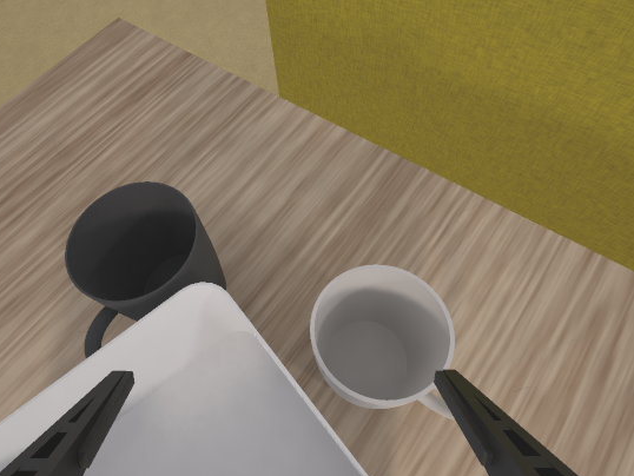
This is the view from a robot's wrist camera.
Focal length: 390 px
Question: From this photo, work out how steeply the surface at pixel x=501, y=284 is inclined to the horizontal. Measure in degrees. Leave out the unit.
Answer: 0

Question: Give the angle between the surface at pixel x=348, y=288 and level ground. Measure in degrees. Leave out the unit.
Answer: 89

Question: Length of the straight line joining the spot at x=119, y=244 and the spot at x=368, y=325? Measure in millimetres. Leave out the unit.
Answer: 213

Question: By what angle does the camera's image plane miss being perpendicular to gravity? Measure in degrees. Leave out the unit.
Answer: 28

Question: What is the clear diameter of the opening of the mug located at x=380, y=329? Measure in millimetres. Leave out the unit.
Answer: 76

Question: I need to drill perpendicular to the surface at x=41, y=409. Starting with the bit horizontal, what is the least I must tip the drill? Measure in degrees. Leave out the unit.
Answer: 0

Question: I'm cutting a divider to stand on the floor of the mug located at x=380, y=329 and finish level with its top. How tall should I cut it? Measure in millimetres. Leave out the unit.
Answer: 95

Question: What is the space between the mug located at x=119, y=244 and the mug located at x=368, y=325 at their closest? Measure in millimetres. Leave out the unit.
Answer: 83

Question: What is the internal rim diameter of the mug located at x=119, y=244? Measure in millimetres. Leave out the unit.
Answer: 88

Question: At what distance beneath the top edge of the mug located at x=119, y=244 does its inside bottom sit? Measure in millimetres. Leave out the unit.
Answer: 103

